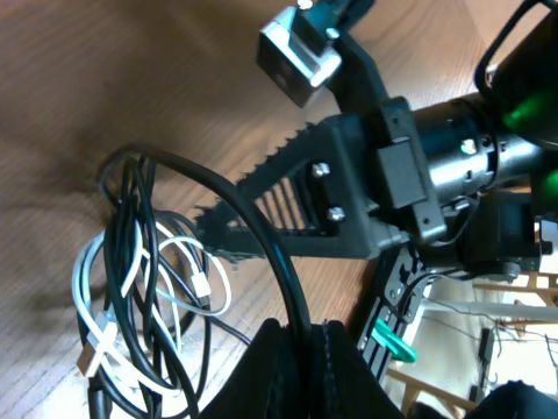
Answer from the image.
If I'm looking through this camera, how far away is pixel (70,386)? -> 24.4 cm
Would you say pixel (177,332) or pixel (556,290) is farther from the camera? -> Pixel (556,290)
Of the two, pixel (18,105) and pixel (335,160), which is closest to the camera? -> Pixel (335,160)
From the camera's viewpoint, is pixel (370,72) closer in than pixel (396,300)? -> Yes
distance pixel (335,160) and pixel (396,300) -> 31.3 cm
